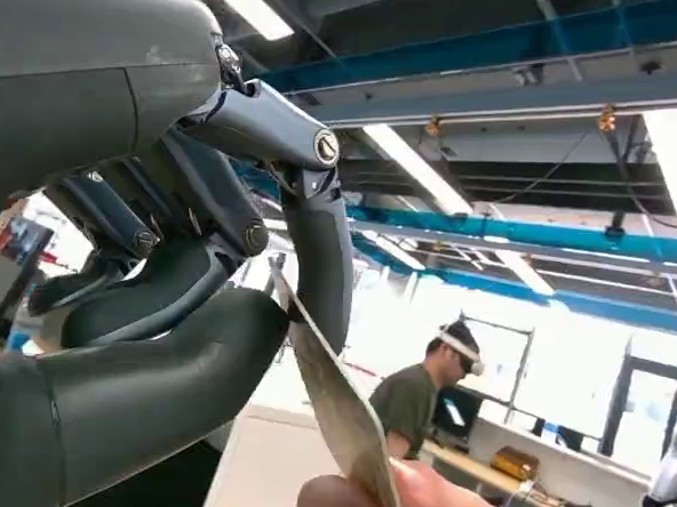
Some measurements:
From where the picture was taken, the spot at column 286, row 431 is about 56 centimeters away.
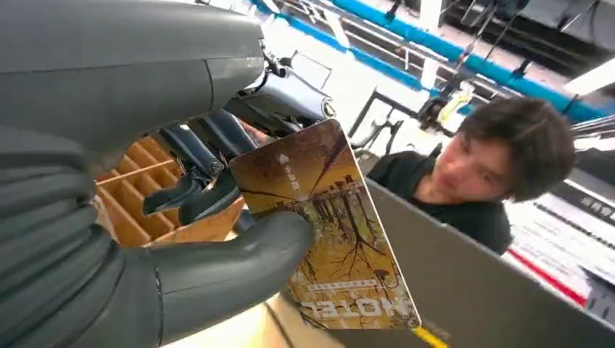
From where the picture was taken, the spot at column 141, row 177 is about 37 centimeters away.
